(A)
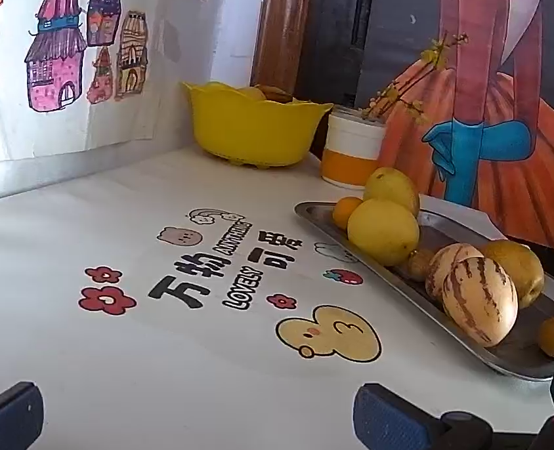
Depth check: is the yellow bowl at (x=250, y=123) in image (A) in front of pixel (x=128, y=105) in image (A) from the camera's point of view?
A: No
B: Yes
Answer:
A
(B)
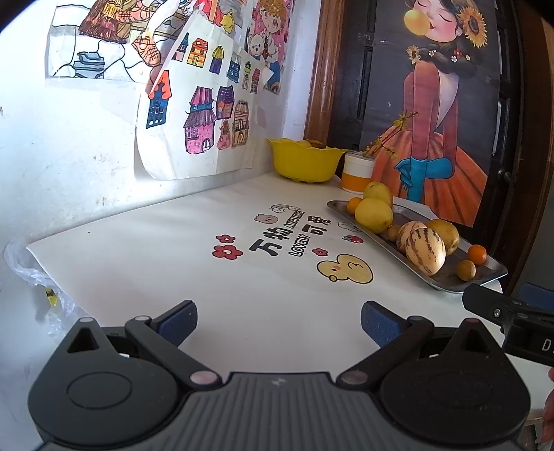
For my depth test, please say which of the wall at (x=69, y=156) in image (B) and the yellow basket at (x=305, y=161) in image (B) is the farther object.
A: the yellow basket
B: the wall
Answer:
A
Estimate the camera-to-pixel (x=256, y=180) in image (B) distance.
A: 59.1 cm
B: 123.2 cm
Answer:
A
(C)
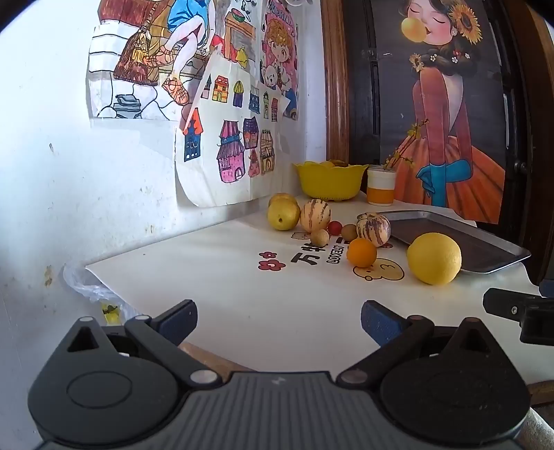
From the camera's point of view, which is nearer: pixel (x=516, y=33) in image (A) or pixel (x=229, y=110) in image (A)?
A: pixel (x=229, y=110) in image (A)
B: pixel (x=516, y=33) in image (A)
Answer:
A
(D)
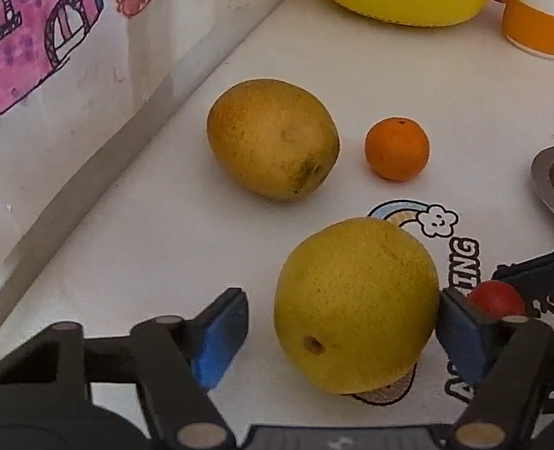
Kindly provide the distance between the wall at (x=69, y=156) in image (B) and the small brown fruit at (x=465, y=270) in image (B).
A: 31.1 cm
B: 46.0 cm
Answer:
B
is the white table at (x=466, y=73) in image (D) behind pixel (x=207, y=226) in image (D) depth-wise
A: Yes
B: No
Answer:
A
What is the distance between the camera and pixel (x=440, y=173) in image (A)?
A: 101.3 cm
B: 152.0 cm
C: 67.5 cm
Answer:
A
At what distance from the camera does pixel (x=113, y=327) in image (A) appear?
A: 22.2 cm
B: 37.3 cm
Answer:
A
